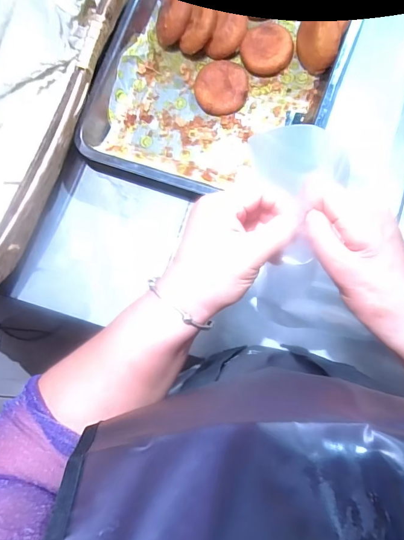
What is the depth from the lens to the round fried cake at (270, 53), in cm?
57.0
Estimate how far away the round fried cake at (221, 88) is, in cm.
57.1
